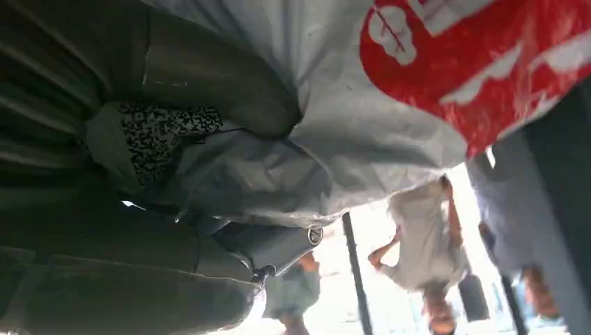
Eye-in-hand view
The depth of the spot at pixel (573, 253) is 238 millimeters.
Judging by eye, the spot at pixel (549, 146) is 254 millimeters from the camera.
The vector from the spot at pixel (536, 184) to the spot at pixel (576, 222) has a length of 40 millimeters.
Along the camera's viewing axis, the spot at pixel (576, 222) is 241 millimeters out.
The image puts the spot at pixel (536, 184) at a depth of 253 millimeters.
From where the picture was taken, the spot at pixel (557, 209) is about 245 millimeters away.
